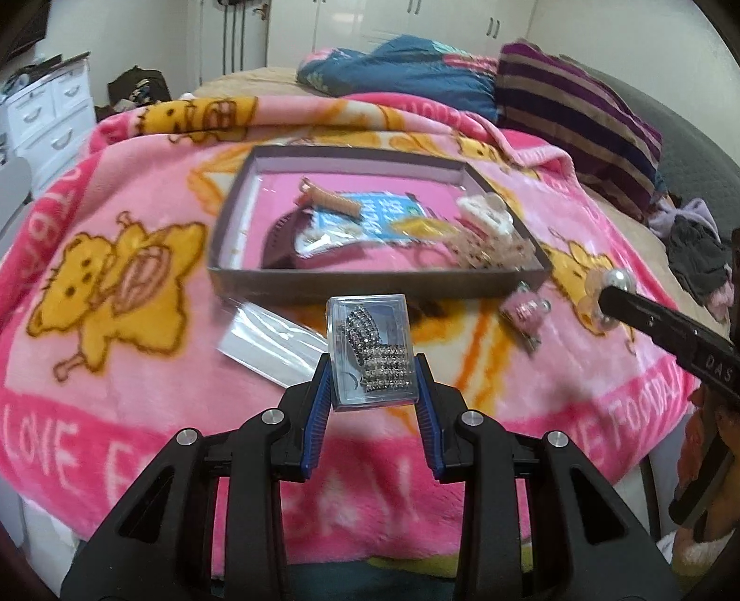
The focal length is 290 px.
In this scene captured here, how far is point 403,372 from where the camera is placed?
0.107m

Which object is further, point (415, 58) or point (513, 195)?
point (415, 58)

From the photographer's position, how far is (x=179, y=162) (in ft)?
1.075

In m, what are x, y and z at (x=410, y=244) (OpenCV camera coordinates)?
(0.040, -0.055, 0.281)

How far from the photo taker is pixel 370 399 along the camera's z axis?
0.099 meters

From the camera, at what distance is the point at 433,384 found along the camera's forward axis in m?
0.098

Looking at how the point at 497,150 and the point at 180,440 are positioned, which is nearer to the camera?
the point at 180,440

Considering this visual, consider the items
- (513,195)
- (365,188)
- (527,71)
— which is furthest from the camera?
(527,71)

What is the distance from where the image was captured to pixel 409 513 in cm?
13.9

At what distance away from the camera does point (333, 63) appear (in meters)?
0.642

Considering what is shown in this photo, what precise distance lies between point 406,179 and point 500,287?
0.218 meters

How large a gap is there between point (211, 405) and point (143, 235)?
21.6 centimetres

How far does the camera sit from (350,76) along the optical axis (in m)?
0.603

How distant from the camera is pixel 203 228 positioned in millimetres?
254

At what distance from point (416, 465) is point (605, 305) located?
156mm

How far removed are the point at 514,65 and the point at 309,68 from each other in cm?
64.4

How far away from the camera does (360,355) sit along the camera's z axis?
0.107 m

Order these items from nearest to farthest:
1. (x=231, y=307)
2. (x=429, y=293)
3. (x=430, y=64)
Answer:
(x=231, y=307)
(x=429, y=293)
(x=430, y=64)

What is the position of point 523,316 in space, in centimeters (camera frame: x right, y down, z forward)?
(12.7, 1.4, 21.6)

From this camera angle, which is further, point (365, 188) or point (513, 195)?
point (513, 195)

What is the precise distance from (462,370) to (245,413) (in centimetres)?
15.4

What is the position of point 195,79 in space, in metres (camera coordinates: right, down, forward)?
(-1.914, -2.396, 2.013)
